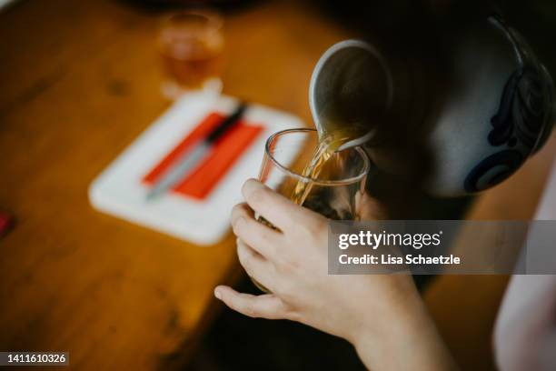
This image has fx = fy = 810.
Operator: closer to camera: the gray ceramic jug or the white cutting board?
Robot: The gray ceramic jug.
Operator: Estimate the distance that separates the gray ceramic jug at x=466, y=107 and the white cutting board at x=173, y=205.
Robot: 30.0 cm.
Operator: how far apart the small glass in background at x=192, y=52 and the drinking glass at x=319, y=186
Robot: 35.8 cm.
